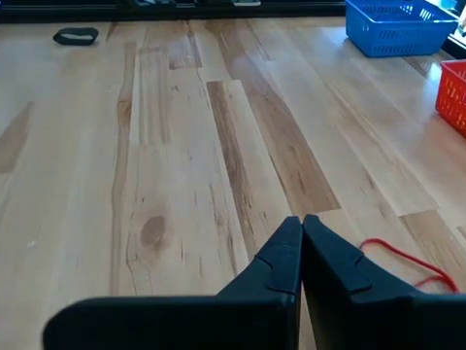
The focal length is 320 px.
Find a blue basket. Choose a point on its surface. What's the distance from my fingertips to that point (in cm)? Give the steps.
Where the fingertips would meet: at (305, 229), depth ≈ 10.9 cm
Blue basket: at (394, 27), depth ≈ 45.4 cm
Forward = object depth - fingertip depth = 45.4 - 10.9 = 34.5 cm
Right of the fingertips ≈ 16.3 cm
Down from the fingertips ≈ -23.2 cm
Total distance = sqrt(forward^2 + right^2 + down^2) = sqrt(34.5^2 + 16.3^2 + (-23.2)^2) = 44.7 cm
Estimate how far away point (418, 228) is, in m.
0.261
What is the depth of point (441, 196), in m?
0.288
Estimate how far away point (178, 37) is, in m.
0.496
